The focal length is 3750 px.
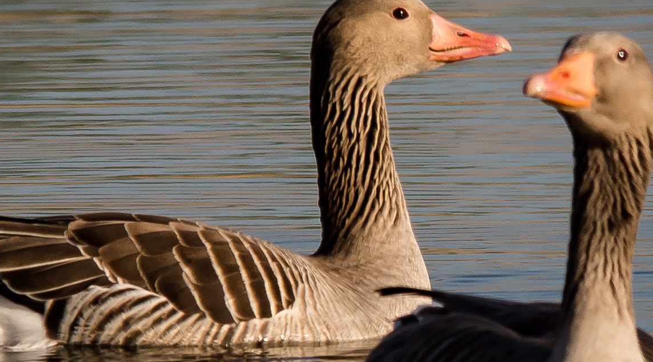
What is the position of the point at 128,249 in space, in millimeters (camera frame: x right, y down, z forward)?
(-1192, 415, 22584)

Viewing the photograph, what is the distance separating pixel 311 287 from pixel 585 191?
7968mm

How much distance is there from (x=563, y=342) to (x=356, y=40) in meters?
10.3

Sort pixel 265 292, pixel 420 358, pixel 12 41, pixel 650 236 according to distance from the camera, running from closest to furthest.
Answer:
pixel 420 358 < pixel 265 292 < pixel 650 236 < pixel 12 41

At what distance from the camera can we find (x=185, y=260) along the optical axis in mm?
22477

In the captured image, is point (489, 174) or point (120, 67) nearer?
point (489, 174)

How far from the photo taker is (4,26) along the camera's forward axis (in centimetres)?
5198

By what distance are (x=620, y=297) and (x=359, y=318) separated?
27.8ft

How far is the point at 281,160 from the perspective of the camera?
3319 centimetres

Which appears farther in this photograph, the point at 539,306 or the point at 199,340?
the point at 199,340

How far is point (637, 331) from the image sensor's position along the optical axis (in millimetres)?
17006

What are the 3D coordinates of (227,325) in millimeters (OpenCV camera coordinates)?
(-598, 869, 22586)

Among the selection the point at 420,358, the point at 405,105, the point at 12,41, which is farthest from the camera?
the point at 12,41

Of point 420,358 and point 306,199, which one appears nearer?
point 420,358

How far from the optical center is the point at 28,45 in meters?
48.1

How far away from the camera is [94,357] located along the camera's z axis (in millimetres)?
22142

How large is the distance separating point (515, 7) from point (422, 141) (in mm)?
15233

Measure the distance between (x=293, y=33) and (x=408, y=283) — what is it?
23.7m

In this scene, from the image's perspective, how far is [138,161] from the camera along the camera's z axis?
33.2 meters

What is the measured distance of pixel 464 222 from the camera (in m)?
28.7

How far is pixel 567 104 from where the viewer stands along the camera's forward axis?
14.4 m

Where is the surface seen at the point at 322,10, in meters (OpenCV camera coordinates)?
(-0.05, -2.33, 51.39)

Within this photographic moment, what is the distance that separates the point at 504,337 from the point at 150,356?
6461mm
